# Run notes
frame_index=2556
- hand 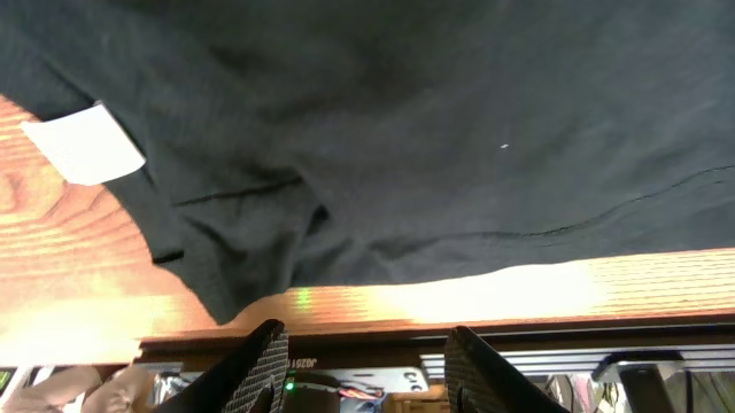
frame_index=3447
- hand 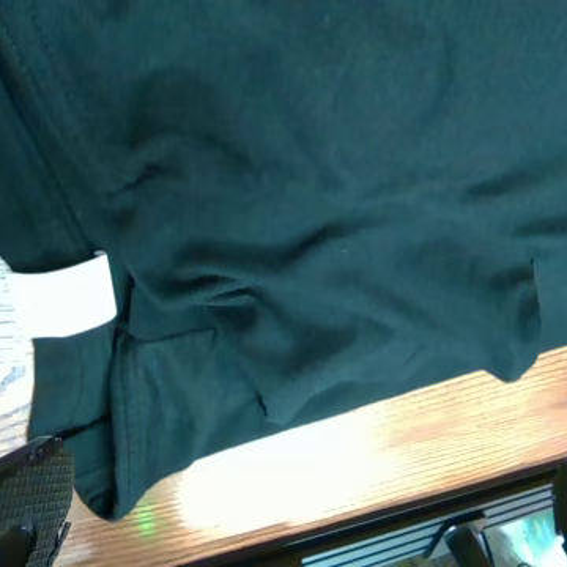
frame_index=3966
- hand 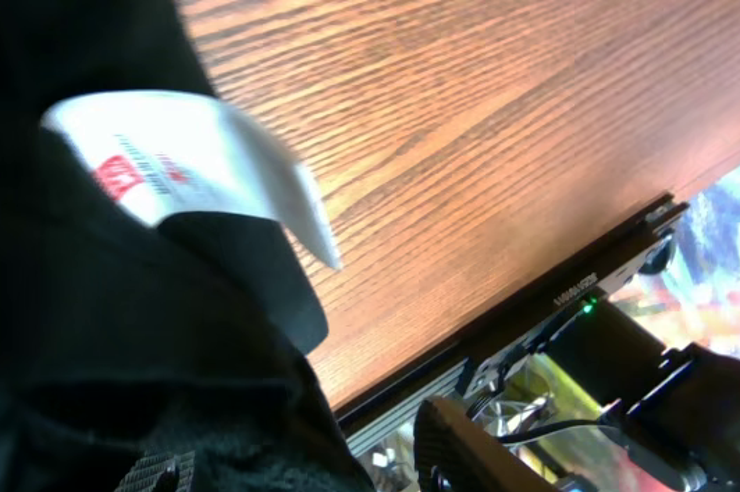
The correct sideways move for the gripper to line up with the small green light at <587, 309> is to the right.
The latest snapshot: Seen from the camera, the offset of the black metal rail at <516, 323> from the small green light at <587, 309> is 5.5 centimetres to the left, 0.9 centimetres down and 0.5 centimetres back.
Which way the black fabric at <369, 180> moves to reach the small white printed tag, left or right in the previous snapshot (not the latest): left.
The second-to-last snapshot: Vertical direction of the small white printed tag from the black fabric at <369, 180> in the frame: down
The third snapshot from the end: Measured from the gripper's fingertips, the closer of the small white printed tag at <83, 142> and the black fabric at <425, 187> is the black fabric.
